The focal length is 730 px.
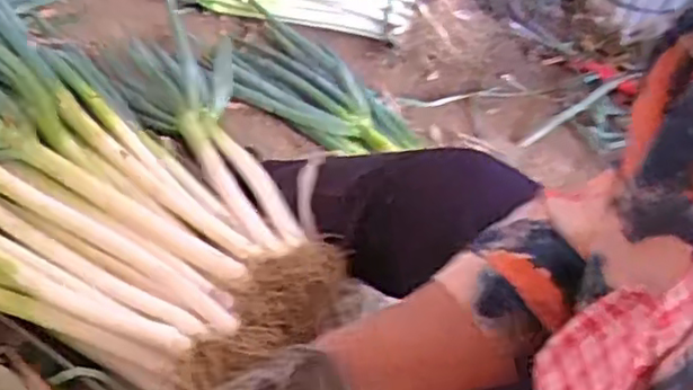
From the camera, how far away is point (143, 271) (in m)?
0.731

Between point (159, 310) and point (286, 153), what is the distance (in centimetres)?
50.2

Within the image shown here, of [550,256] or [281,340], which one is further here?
[281,340]

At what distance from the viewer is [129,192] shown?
0.810 metres

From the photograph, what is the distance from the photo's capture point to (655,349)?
307 mm

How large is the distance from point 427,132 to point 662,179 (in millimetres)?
854

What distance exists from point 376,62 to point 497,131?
0.814 ft

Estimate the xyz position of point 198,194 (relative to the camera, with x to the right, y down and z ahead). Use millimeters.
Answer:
(-174, 0, 840)

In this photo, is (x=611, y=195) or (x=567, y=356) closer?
(x=567, y=356)

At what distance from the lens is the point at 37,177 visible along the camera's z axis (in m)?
0.789

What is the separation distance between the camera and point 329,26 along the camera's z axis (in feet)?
4.335

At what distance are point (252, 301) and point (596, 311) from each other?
1.375ft

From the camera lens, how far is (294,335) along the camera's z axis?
0.691 metres

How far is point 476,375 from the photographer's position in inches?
16.97

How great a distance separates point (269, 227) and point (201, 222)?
7.6 cm

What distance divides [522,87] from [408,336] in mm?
893

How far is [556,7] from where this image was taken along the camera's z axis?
138.0 centimetres

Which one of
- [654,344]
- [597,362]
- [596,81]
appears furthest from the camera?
[596,81]

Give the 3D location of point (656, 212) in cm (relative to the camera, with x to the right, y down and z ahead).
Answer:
(12.4, 0.6, 31.8)

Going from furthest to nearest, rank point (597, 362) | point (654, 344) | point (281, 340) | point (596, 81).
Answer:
1. point (596, 81)
2. point (281, 340)
3. point (597, 362)
4. point (654, 344)

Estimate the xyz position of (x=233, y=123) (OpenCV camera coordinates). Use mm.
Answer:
(-188, -119, 1191)

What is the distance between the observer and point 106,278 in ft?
2.378

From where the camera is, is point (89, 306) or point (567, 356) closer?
point (567, 356)
